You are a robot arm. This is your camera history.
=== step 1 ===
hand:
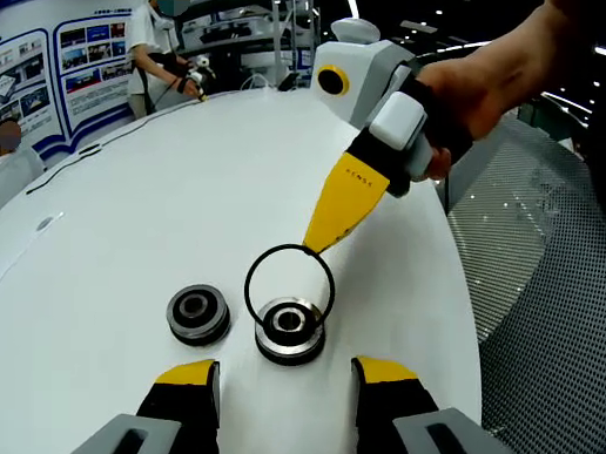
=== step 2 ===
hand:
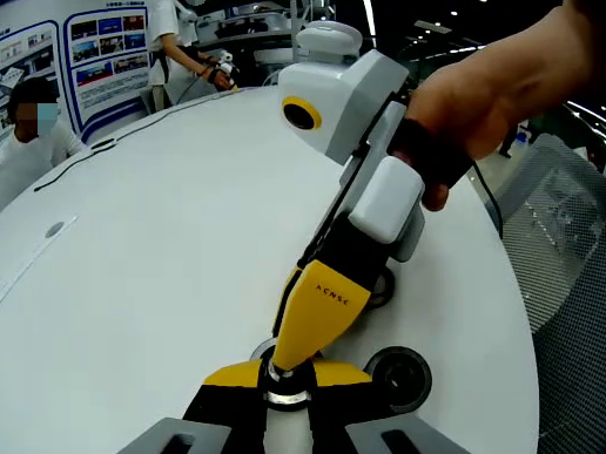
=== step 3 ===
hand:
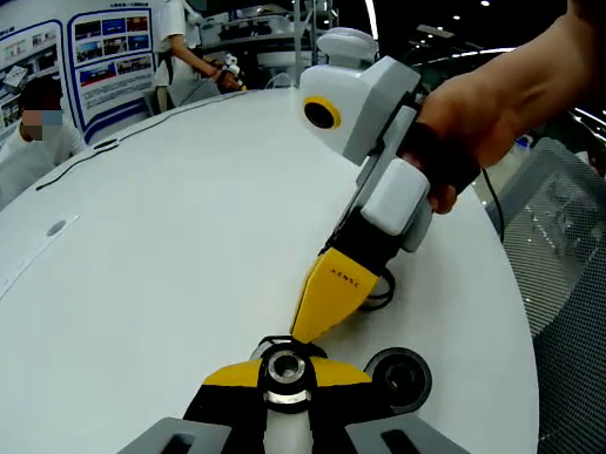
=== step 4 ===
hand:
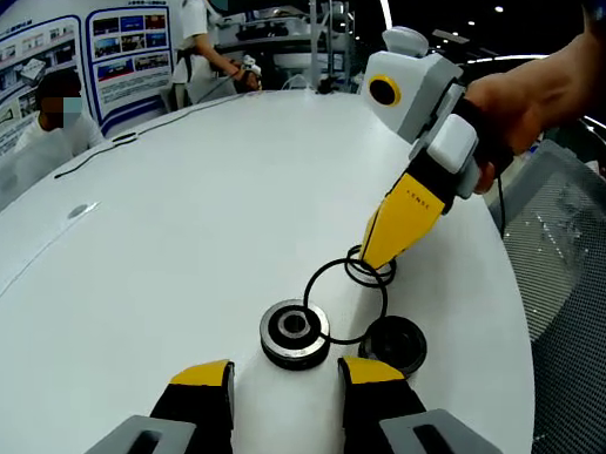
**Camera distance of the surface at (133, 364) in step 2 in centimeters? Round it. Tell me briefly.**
12 centimeters from the camera.

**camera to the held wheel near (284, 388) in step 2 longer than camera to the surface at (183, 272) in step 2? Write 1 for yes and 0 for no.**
0

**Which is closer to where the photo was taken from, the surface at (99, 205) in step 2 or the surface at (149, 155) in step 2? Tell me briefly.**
That would be the surface at (99, 205) in step 2.

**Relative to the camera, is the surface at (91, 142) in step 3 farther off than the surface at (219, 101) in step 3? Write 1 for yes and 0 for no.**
1

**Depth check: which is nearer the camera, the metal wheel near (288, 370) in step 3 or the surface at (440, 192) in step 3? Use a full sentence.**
The metal wheel near (288, 370) in step 3 is closer to the camera.

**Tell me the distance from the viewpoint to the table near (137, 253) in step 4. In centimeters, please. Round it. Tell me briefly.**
It's about 21 centimeters away.

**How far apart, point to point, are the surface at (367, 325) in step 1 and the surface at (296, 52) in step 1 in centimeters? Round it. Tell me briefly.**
302 centimeters or so.

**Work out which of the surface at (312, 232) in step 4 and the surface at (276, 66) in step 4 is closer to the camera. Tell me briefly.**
Should be the surface at (312, 232) in step 4.

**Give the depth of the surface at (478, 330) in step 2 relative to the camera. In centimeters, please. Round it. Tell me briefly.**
The depth is 15 centimeters.

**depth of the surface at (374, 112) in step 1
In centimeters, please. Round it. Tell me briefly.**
Somewhere near 12 centimeters.

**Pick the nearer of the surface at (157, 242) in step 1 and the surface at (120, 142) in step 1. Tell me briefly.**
Closer: the surface at (157, 242) in step 1

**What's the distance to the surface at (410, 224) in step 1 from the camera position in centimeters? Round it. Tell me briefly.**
About 25 centimeters from the camera.

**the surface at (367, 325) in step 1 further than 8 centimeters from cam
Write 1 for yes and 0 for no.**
1

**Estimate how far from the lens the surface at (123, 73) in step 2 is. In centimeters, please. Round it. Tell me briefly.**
Around 149 centimeters.

